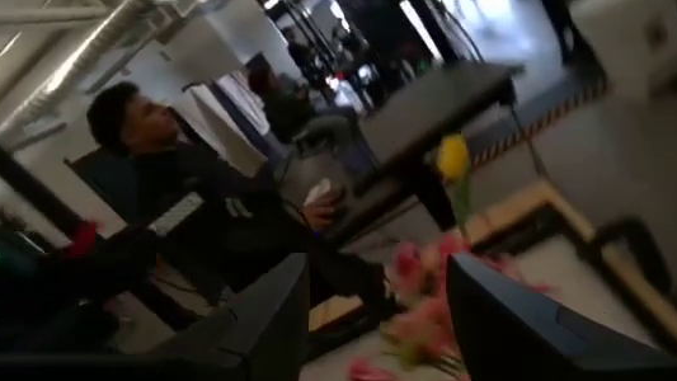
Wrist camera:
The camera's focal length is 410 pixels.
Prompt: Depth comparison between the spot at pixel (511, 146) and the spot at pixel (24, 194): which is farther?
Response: The spot at pixel (511, 146)

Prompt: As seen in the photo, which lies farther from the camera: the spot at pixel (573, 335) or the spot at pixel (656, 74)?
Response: The spot at pixel (656, 74)

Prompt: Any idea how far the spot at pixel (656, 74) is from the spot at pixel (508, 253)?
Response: Approx. 209.4 cm

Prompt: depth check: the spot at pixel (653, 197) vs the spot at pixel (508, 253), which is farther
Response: The spot at pixel (653, 197)

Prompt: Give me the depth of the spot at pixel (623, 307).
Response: Approx. 54.3 cm

